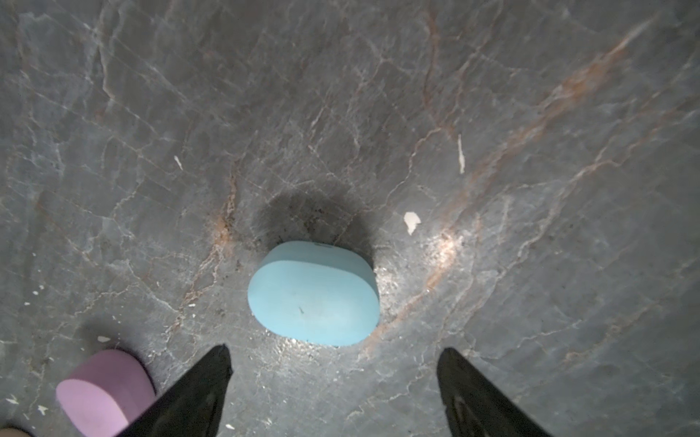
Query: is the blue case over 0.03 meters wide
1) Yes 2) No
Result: 1
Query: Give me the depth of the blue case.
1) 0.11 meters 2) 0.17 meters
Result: 1
